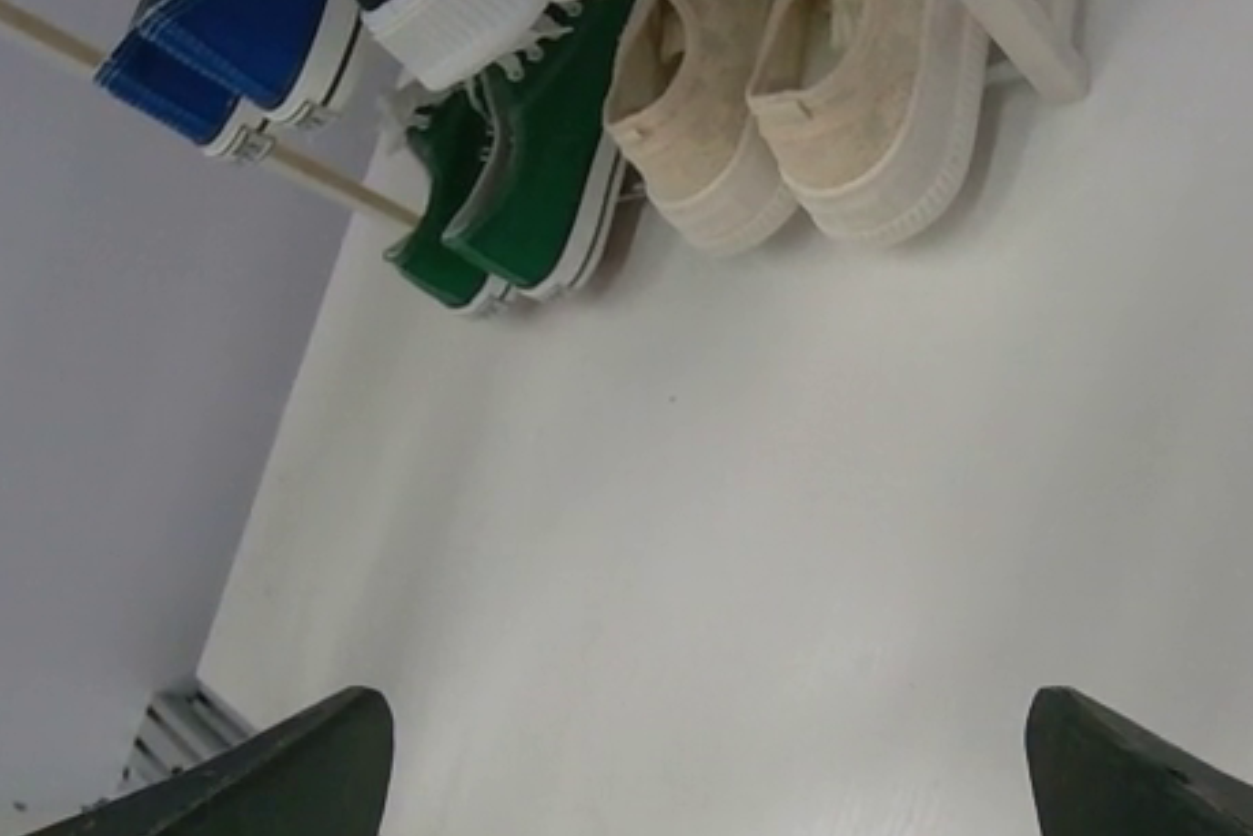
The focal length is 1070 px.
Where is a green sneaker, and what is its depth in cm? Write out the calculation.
Position in the image: (451, 132)
Endpoints: (425, 109), (454, 309)
Span in pixels = √((454 - 425)² + (309 - 109)²) = 202 px
Real span ≈ 11.9 cm
Depth = focal length × real span / span in pixels = 1070 × 11.9 / 202 = 63.0 cm
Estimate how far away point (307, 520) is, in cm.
82.8
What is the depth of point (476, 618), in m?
0.659
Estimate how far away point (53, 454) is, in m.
0.831
